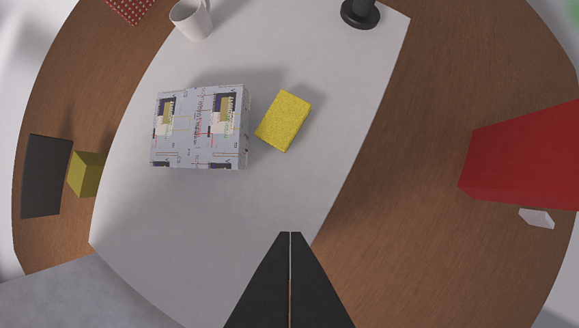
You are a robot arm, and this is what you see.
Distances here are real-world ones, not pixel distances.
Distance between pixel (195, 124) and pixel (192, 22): 21.7 centimeters
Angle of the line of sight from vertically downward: 4 deg
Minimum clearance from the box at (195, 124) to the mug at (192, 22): 14.0 centimeters
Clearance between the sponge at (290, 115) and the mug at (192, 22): 22.9 centimeters
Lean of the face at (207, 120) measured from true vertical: 90 deg
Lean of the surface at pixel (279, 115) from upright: 90 deg
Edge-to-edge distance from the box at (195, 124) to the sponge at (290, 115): 1.6 centimeters
